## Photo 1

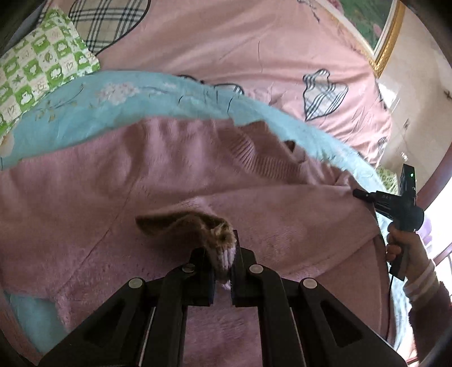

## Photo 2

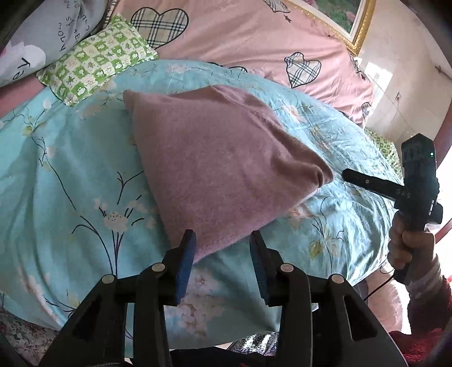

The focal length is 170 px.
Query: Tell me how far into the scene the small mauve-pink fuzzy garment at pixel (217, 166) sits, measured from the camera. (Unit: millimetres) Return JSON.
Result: {"answer_mm": 185}
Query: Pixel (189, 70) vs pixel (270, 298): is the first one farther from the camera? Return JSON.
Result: {"answer": true}
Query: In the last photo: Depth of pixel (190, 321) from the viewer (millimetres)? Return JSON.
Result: {"answer_mm": 132}
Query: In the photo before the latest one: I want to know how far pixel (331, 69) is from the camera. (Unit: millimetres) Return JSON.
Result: {"answer_mm": 362}
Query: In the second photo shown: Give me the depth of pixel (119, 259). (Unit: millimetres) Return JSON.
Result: {"answer_mm": 130}
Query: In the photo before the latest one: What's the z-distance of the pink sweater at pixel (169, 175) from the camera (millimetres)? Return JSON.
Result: {"answer_mm": 182}
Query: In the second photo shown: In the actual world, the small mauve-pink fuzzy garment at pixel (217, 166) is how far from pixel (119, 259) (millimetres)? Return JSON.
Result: {"answer_mm": 136}
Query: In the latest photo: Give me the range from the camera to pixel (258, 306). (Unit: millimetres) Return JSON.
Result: {"answer_mm": 153}
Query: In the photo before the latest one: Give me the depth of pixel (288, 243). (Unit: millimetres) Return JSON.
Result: {"answer_mm": 194}
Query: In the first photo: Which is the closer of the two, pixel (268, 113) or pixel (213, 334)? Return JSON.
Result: {"answer": "pixel (213, 334)"}
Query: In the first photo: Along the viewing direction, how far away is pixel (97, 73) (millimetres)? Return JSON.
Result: {"answer_mm": 231}
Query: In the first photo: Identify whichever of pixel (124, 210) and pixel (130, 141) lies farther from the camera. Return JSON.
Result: {"answer": "pixel (130, 141)"}
